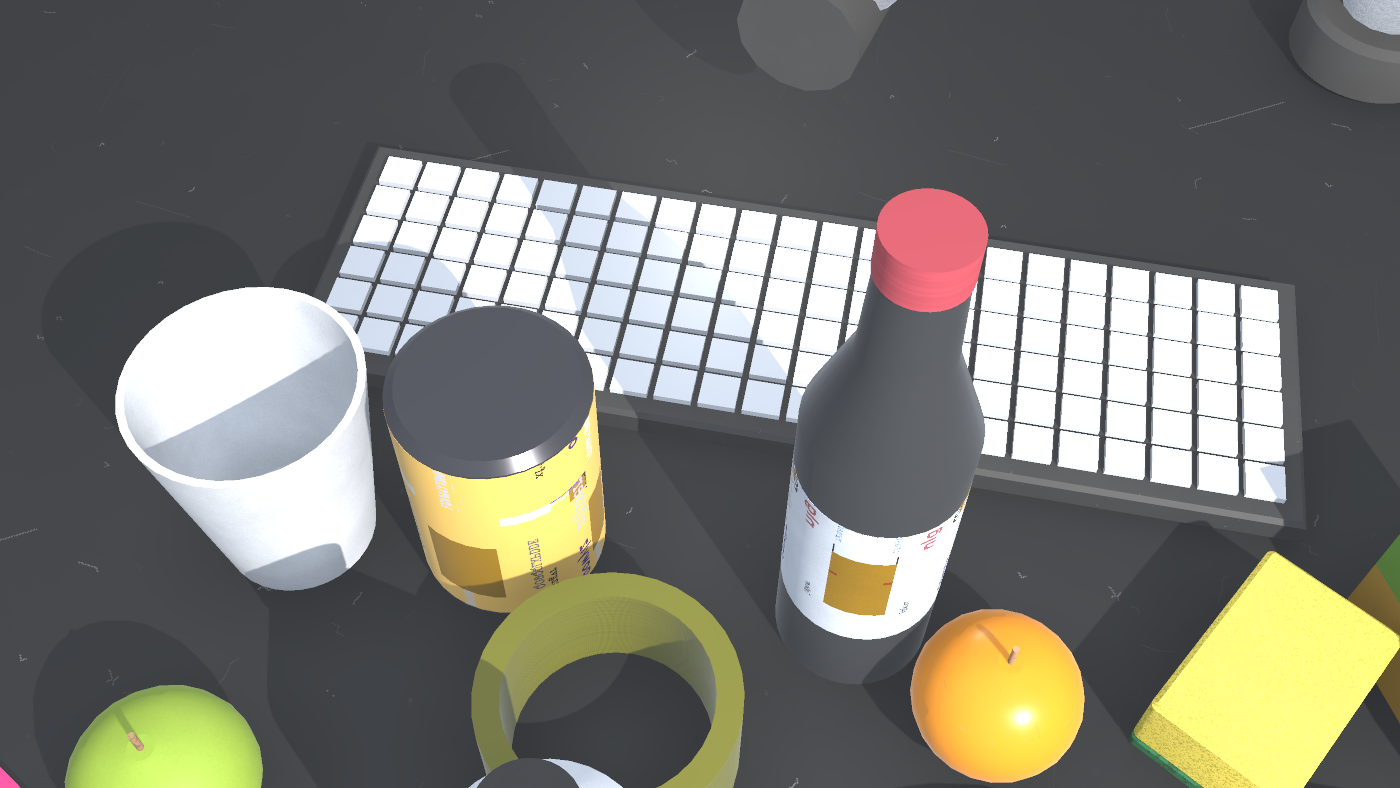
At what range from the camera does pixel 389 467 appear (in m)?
0.62

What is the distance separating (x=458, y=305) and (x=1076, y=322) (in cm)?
27.3

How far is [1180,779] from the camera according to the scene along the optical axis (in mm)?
549

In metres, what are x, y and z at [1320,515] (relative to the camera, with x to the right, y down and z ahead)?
(0.259, 0.051, 0.617)

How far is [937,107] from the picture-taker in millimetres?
751

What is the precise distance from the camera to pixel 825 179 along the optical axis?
2.369ft

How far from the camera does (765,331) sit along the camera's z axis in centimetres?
64.7

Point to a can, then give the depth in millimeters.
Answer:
(498,452), 500 millimeters

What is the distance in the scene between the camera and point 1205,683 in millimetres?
535

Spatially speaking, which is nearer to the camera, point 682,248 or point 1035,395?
point 1035,395

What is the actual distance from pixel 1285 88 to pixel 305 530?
539 millimetres

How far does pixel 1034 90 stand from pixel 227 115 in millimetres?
410

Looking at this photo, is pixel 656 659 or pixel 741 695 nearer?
pixel 741 695

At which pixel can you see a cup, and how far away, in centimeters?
(255, 418), 59.5 centimeters

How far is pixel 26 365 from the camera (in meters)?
0.65

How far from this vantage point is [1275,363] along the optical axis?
64.0 cm

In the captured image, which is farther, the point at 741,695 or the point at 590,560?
the point at 590,560

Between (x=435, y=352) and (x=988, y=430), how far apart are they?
23.7 cm

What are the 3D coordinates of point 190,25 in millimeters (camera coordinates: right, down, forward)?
(-269, -194, 780)
